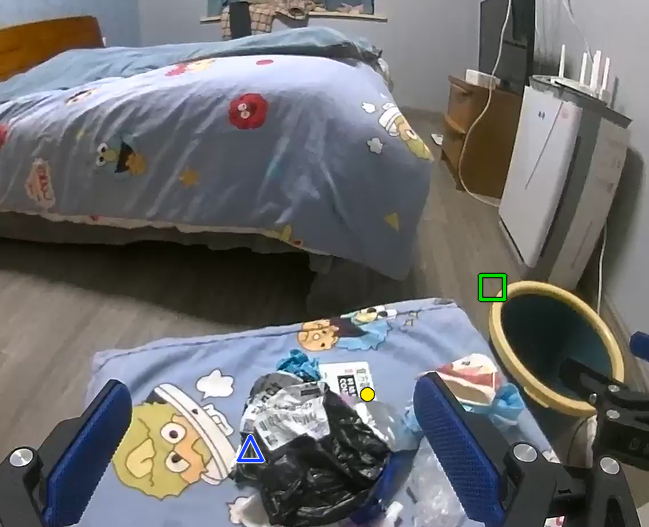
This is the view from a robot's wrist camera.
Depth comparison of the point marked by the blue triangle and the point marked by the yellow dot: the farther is the point marked by the yellow dot.
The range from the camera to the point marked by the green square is 964mm.
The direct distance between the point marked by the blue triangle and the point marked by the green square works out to 906mm.
